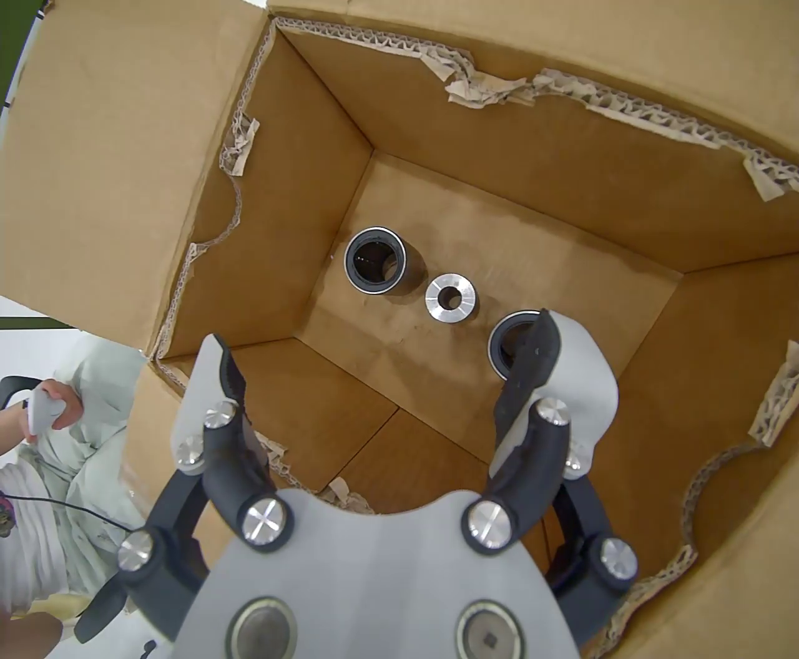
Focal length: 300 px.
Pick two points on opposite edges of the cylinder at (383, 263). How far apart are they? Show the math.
Physical size ≈ 5.0 cm
Opposite edges: (361, 291), (402, 239)
Size in pixels = √((402 − 361)² + (291 − 239)²) = 66 px
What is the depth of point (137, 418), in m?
0.20
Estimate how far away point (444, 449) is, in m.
0.26
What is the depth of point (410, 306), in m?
0.29
